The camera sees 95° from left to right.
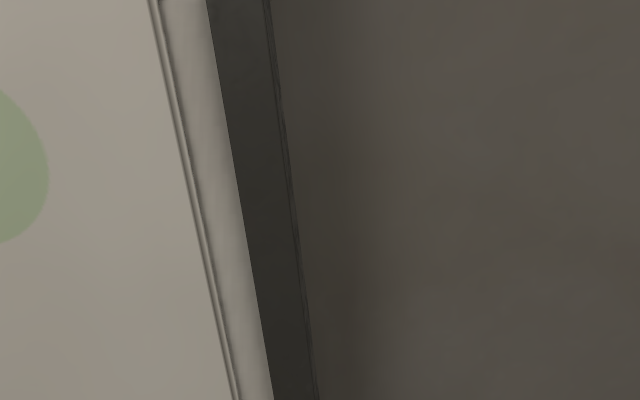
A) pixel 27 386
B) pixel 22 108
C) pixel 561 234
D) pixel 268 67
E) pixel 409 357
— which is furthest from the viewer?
pixel 409 357

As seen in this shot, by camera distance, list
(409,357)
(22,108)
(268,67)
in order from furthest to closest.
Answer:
(409,357)
(22,108)
(268,67)

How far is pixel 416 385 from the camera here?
0.577 m

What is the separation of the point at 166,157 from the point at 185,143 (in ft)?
0.083

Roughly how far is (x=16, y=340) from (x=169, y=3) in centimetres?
42.7

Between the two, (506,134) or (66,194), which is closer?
(66,194)

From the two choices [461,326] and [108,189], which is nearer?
[108,189]

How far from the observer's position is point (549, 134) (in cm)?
46.5

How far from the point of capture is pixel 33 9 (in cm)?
27.4

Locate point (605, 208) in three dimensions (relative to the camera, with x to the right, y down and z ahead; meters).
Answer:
(0.477, 0.014, 0.496)

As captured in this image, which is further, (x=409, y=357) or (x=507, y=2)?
(x=409, y=357)

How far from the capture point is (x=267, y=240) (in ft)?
1.016

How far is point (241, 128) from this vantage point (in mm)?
282

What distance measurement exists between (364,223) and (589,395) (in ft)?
1.920

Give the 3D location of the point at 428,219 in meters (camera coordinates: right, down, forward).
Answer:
(0.182, 0.033, 0.496)

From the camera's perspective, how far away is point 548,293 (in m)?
0.533

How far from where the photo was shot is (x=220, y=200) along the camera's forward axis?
32.5 centimetres

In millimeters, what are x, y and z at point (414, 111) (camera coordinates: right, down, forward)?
(145, -136, 454)

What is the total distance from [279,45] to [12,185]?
1.172 feet

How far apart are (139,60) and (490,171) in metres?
0.496

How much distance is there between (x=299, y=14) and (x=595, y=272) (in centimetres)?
65.6

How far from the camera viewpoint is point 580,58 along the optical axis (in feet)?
1.441

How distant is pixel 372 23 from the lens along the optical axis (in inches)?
16.71
